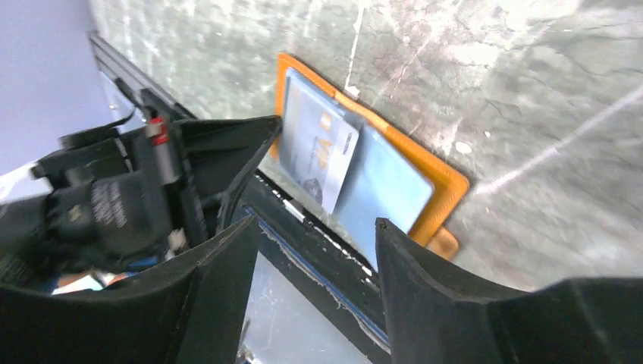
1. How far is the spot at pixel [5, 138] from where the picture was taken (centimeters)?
roughly 54.3 centimeters
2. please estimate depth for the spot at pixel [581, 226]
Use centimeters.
roughly 15.3 centimeters
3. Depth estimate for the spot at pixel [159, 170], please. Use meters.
roughly 0.207 meters
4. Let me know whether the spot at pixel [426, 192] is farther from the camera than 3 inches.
yes
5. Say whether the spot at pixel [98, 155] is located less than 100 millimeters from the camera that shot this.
no
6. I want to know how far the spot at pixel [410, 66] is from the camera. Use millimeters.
roughly 179 millimeters
